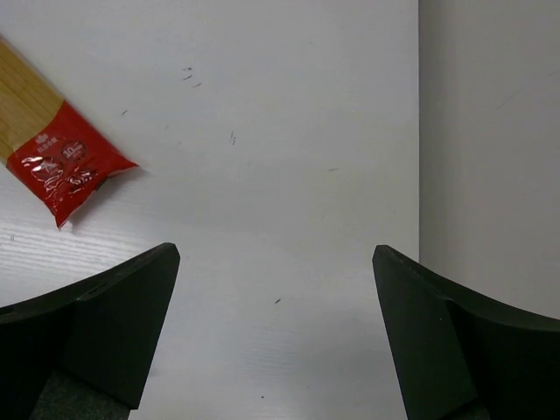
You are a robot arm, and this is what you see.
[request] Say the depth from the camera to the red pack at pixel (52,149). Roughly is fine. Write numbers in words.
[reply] thirty-one centimetres
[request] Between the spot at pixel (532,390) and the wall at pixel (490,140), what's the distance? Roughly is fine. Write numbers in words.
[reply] forty-two centimetres
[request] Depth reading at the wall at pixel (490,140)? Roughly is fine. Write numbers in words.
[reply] forty centimetres
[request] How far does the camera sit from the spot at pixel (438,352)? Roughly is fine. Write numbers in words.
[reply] eight centimetres
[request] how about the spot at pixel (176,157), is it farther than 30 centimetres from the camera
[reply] yes
